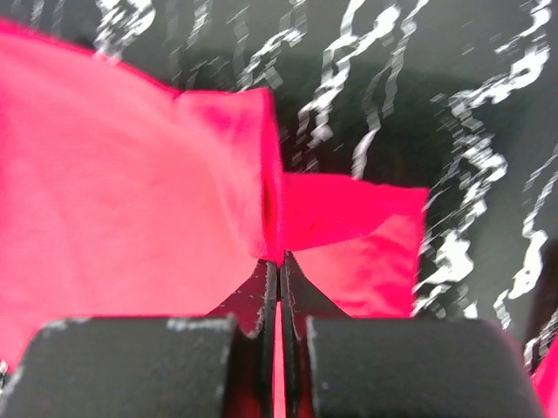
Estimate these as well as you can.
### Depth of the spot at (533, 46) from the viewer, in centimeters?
23.7 cm

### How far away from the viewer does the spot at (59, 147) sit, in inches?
14.0 in

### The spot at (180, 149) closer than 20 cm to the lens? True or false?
false

